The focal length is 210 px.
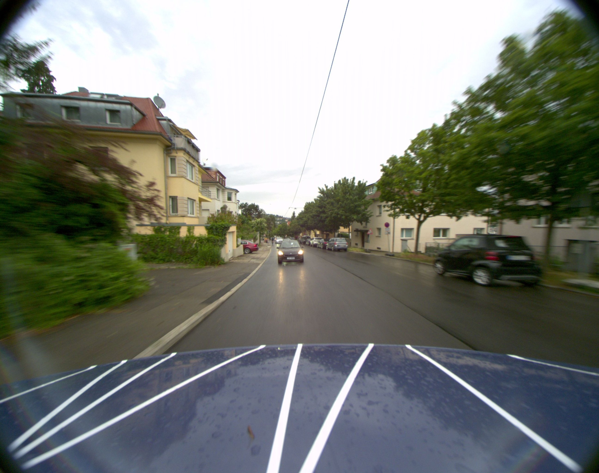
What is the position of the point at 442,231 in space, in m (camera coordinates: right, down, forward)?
(17.58, -0.97, 26.04)

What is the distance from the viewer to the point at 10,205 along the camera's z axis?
171 inches

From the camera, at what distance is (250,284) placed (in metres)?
7.89

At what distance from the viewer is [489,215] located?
9.34 m

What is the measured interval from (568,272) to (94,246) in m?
17.4

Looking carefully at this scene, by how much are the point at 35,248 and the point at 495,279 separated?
11.2 m

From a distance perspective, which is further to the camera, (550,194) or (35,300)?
(550,194)

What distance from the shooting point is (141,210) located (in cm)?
703

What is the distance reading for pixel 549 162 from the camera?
560 cm

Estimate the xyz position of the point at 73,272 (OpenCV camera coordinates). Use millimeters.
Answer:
(-4288, 638, 3963)

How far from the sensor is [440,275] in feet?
26.4

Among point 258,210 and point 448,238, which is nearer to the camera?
point 448,238

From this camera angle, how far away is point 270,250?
89.0 ft

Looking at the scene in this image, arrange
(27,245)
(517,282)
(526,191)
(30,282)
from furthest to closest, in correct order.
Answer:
(526,191)
(517,282)
(27,245)
(30,282)

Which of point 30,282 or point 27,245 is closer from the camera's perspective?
point 30,282

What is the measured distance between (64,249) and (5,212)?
3.63 ft

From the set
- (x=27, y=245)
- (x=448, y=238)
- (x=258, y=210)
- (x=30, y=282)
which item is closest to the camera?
(x=30, y=282)

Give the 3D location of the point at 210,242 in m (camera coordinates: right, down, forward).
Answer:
(-5.57, 0.22, 12.96)

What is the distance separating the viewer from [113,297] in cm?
471

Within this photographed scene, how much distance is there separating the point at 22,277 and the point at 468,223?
112 feet

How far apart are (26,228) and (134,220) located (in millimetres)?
2779

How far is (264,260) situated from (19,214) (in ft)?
41.7

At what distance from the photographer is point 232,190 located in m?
33.4
